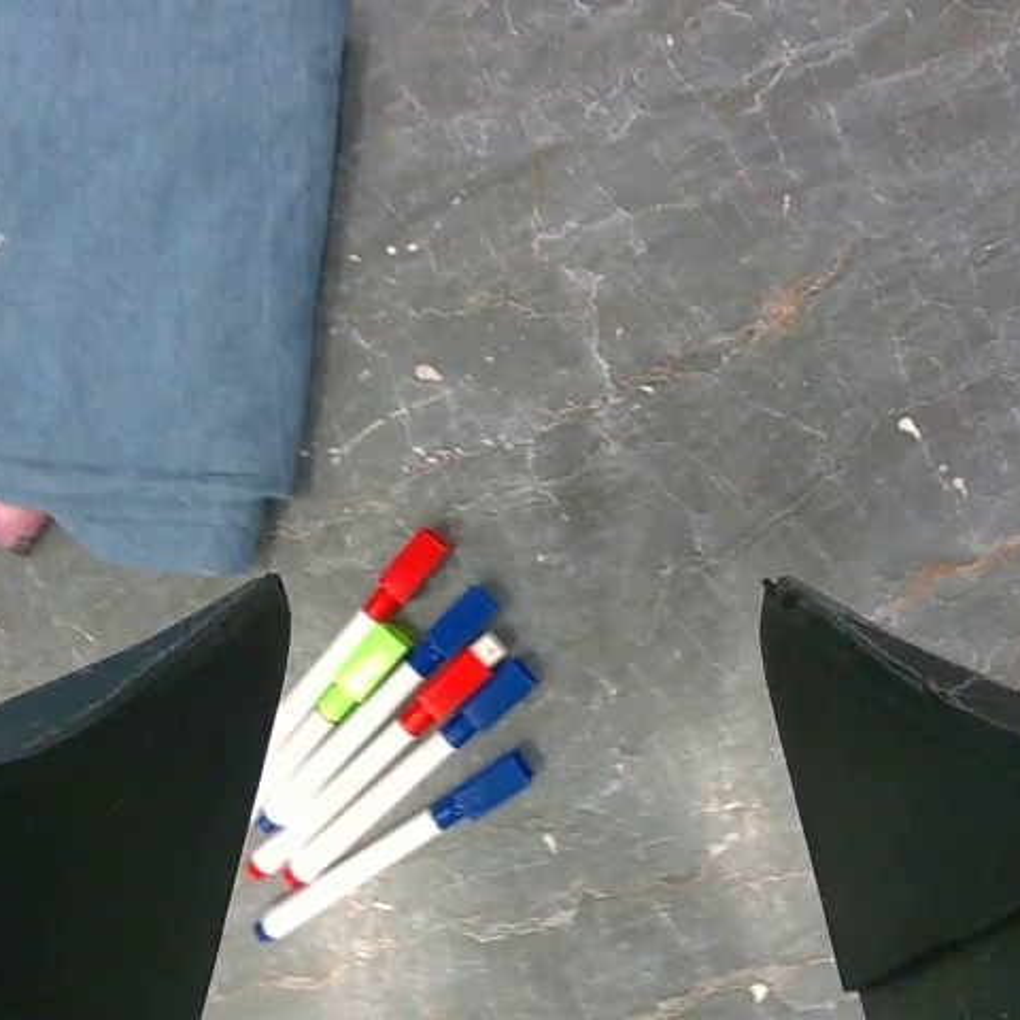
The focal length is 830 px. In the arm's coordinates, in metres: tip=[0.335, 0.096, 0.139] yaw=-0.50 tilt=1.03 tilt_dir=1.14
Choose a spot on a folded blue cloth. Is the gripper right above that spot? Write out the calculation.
Folded blue cloth: pixel (86, 234)
Where the gripper would land: (567, 615)
Offset right in the picture ≈ -0.148 m
Offset up in the picture ≈ 0.119 m
Picture right, in the arm's axes = (cos(yaw), sin(yaw)) = (cos(-0.50), sin(-0.50)) = (0.878, -0.479)
Picture up, in the arm's axes = (-sin(yaw), cos(yaw)) = (0.479, 0.878)
Move = offset right · picture right + offset up · picture up = -0.148 · (0.878, -0.479) + 0.119 · (0.479, 0.878) = (-0.073, 0.175) m
New position = tip + move = (0.335, 0.096) + (-0.073, 0.175) = (0.262, 0.271) m
Distance to move = √((-0.073)² + 0.175²) = 0.190 m
Lined up (within 0.02 m)? 0.190 ≥ 0.02, so no
